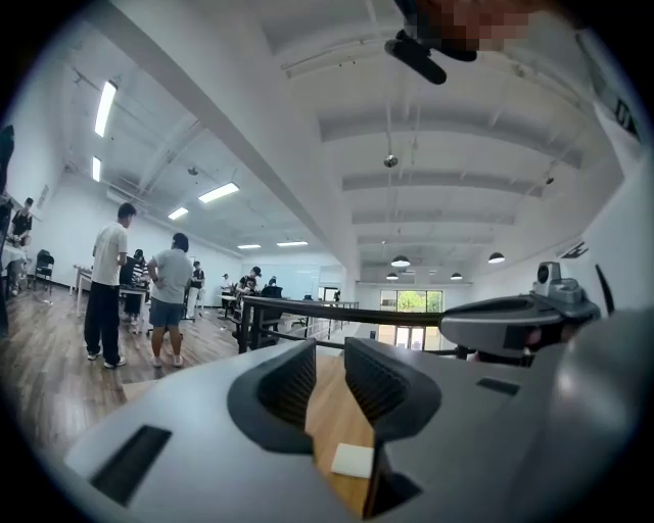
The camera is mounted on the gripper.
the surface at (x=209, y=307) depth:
4.97m.
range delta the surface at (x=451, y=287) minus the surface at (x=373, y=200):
1.48m.
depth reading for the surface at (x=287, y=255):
5.70m.
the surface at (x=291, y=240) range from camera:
5.55m.
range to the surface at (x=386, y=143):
2.19m.
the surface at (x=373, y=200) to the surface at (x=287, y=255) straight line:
3.58m.
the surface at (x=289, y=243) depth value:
5.36m.
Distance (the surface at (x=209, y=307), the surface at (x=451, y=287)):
9.63m.
